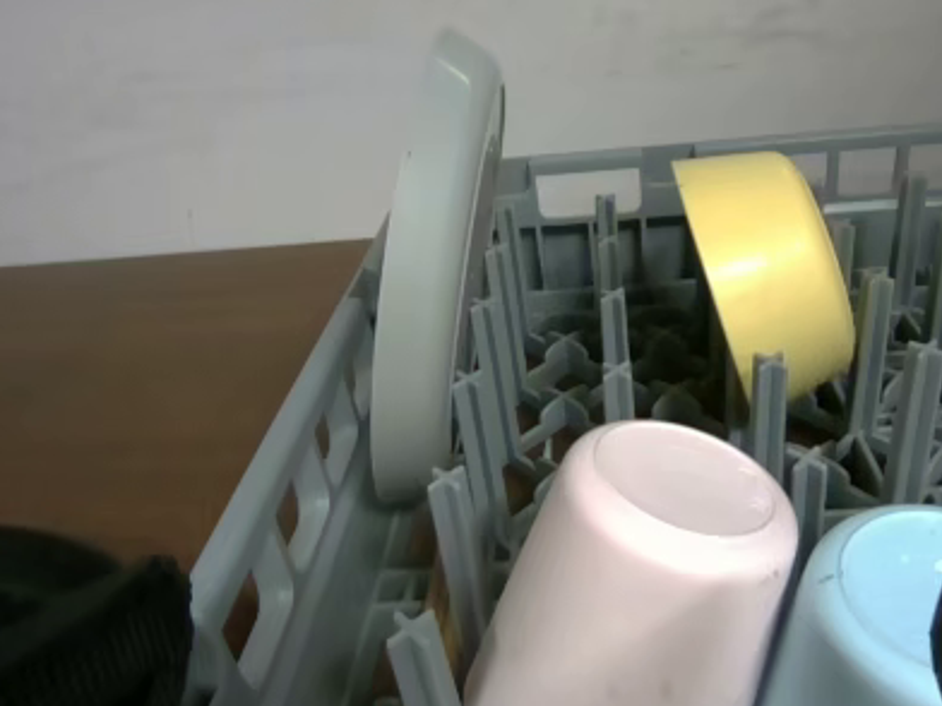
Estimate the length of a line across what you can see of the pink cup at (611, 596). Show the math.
Physical span ≈ 6.2 cm
Opposite edges: (515, 568), (768, 643)
Span in the image = √((768 − 515)² + (643 − 568)²) = 264 px
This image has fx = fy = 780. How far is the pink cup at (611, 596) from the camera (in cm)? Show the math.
Depth = focal length × physical span ÷ span in the image = 780 × 6.2 ÷ 264 = 18.3 cm
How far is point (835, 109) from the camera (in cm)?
58.0
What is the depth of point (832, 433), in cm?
36.8
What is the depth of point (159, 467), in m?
0.410
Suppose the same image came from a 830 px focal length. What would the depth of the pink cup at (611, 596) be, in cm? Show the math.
Depth = focal length × physical span ÷ span in the image = 830 × 6.2 ÷ 264 = 19.5 cm
